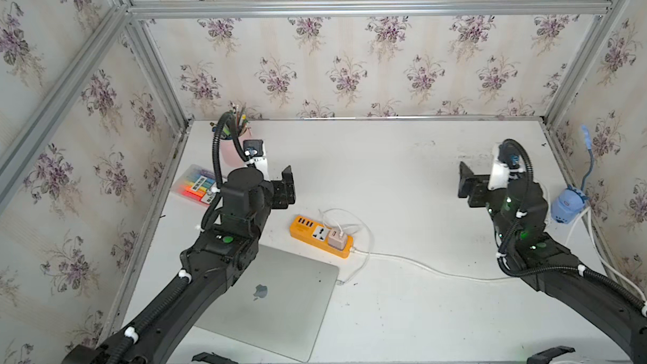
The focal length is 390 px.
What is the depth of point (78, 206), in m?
0.807
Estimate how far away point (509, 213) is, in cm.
65.1
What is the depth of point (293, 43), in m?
1.063
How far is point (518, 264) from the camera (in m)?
0.631
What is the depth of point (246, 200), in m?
0.606
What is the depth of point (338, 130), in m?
1.215
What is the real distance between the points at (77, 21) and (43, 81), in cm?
16.7
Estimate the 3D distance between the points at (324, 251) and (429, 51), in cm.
61.8
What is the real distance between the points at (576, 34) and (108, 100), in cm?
119.4
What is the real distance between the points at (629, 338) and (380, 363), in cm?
47.3
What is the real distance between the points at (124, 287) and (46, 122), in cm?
44.8
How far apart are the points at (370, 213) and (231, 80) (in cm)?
56.5
